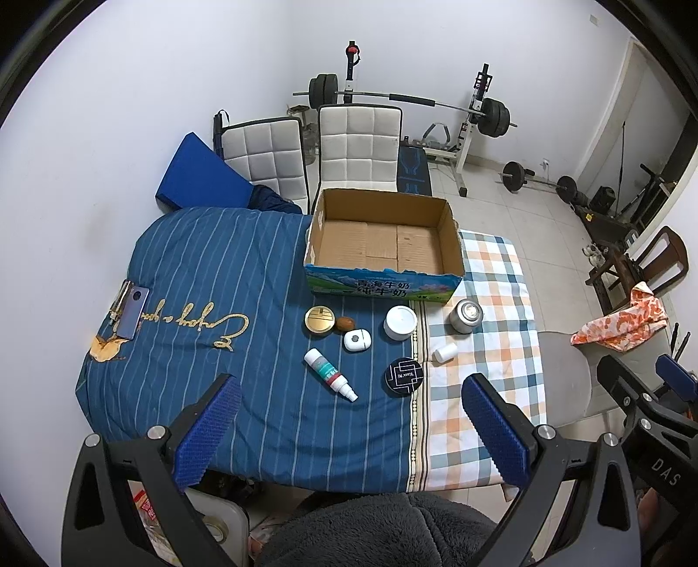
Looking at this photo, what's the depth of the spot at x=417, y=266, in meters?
Around 0.673 m.

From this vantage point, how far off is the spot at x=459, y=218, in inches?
Around 72.1 in.

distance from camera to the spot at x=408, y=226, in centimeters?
Around 74.2 cm.

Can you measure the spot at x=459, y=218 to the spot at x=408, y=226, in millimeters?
Around 1322 mm.

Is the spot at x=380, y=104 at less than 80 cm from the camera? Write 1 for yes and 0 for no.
0

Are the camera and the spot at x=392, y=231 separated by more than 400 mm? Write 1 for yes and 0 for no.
1

